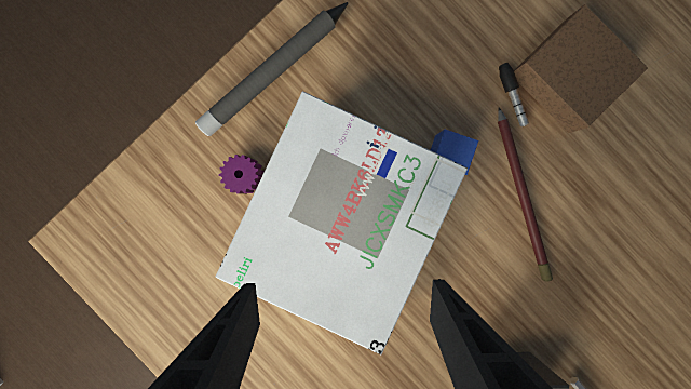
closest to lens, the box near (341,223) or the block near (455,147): The box.
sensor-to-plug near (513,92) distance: 252 mm.
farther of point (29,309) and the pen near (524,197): Point (29,309).
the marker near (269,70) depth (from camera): 245 mm.
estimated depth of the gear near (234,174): 240 mm.
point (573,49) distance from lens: 238 mm.
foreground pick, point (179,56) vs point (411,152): Point (411,152).
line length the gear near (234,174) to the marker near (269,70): 82 mm.
